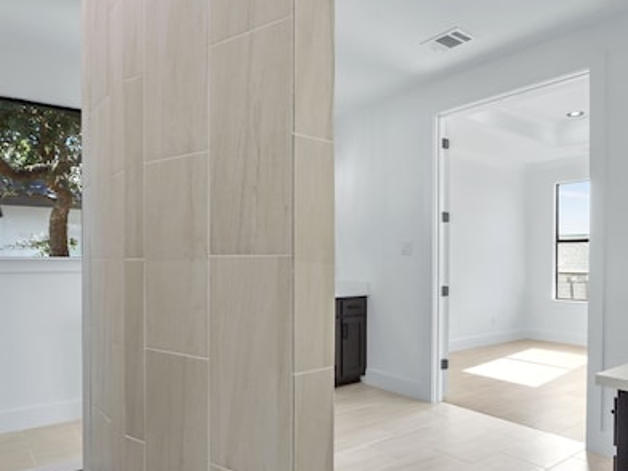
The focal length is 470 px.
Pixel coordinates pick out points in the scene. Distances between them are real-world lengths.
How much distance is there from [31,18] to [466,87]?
289cm

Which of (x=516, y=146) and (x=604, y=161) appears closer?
(x=604, y=161)

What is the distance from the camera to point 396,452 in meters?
2.80

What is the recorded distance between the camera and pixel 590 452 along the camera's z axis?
2779mm

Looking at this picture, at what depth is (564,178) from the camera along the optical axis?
659 centimetres

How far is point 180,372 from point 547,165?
676cm

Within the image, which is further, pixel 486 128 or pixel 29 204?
pixel 486 128

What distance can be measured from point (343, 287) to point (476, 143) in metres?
2.71

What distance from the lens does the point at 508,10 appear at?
276cm

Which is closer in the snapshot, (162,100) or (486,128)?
(162,100)

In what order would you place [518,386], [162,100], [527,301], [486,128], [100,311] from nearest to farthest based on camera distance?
[162,100], [100,311], [518,386], [486,128], [527,301]

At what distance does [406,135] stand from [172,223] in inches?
126

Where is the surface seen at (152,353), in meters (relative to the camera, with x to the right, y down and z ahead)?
(-0.47, 0.34, 1.34)

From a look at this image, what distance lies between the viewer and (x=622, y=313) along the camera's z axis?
8.98ft

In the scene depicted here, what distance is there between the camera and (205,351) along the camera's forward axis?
1.21 meters

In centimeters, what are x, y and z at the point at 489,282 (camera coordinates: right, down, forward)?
(243, 67, 656)

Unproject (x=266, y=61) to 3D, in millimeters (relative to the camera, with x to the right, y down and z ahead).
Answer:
(-112, -403, 1141)

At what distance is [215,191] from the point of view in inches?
47.8

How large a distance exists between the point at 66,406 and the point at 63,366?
28 cm

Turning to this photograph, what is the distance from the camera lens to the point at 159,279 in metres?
1.33

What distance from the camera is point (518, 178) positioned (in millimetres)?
7012

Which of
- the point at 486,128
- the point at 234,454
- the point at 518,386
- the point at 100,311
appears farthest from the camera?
the point at 486,128

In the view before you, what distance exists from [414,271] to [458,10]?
2.02m
